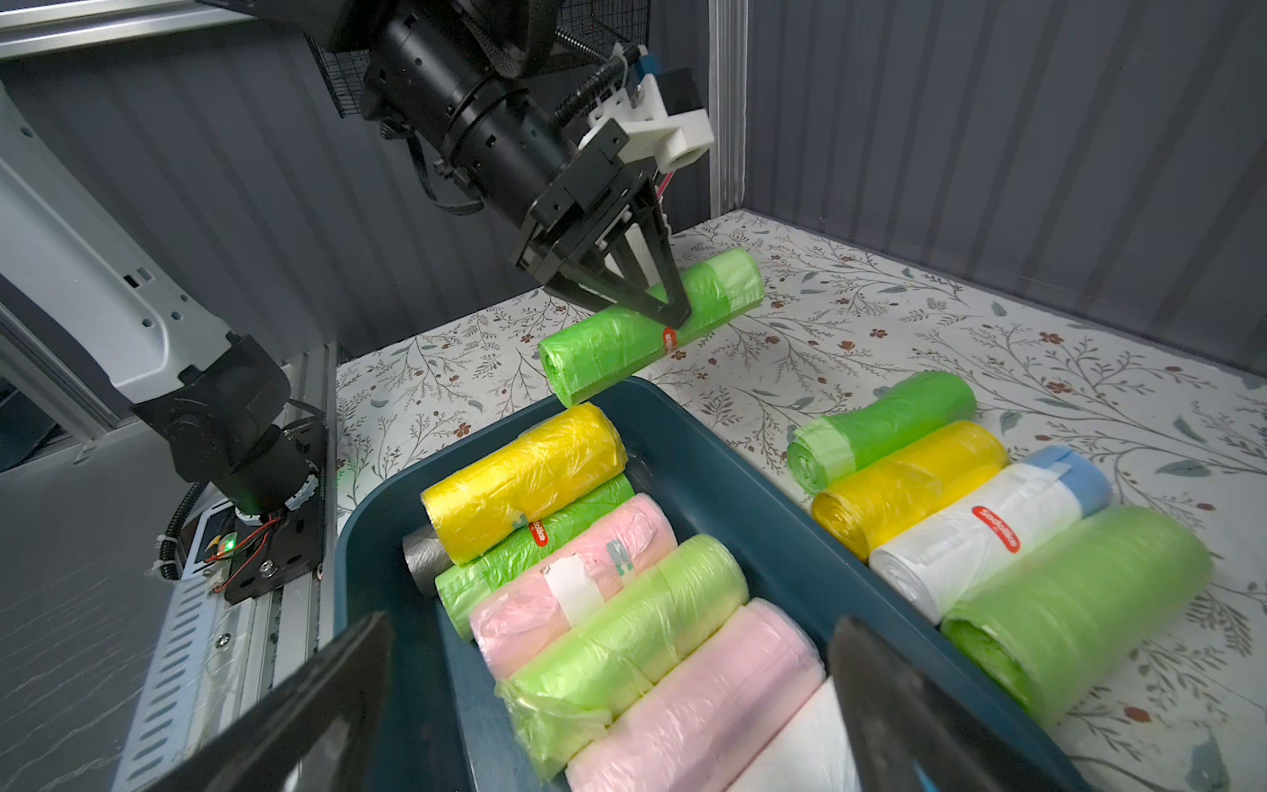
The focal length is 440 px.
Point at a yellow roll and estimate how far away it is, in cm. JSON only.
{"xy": [503, 493], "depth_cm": 28.4}
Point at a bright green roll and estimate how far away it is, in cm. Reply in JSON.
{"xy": [574, 688], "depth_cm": 21.4}
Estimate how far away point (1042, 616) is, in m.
0.216
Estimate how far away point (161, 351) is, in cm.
31.3
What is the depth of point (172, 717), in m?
0.291
